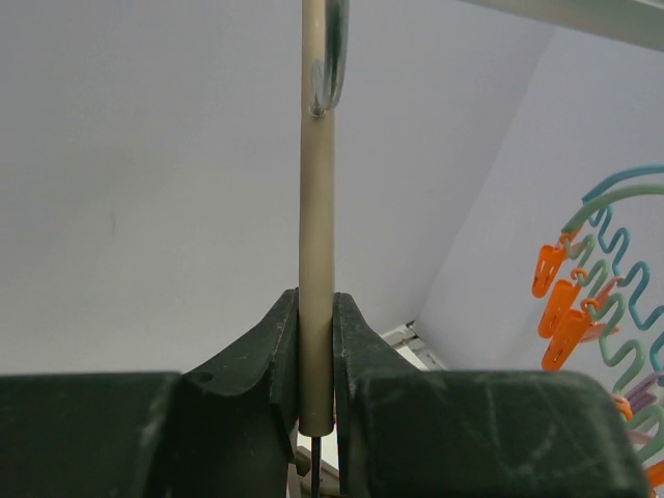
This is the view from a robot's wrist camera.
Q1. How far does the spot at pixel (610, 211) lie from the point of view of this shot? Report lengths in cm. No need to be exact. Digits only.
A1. 51

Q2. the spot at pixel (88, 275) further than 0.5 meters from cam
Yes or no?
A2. no

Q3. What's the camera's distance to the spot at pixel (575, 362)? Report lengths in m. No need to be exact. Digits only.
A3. 0.59

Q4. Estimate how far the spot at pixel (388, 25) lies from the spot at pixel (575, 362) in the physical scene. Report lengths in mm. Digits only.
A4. 526

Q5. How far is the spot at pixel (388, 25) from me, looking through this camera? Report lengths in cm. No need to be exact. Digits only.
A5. 38

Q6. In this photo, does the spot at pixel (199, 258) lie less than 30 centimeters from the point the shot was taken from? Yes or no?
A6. no

